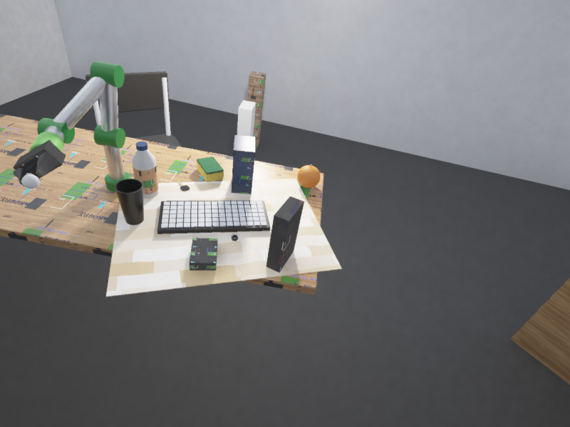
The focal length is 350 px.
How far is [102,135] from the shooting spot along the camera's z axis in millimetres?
921

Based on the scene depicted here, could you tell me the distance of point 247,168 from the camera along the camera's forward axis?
1.048m

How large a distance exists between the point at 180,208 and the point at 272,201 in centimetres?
28.0

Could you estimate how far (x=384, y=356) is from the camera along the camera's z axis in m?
1.725

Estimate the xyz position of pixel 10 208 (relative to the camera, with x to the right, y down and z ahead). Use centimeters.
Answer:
(-72.4, -1.2, 91.6)

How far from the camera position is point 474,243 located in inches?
99.96

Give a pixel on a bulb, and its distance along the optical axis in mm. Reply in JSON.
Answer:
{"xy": [30, 181], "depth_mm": 664}

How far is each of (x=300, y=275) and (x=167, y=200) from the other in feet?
1.504

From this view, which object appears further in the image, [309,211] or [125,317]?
[125,317]

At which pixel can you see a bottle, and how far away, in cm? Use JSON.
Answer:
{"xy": [145, 170], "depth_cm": 96.5}

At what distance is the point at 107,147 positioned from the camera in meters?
0.946

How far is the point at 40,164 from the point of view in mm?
693

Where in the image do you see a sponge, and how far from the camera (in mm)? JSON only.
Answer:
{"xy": [209, 169], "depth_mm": 1123}

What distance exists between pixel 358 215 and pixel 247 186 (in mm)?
1657

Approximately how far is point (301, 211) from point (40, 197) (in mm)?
730

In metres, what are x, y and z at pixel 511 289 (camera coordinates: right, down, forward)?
(1.447, 0.484, 2.217)

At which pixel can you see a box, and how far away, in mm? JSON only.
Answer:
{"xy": [284, 233], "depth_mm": 788}

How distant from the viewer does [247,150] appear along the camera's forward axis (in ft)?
3.334

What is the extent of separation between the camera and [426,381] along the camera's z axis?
1653mm

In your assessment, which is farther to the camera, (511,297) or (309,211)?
(511,297)
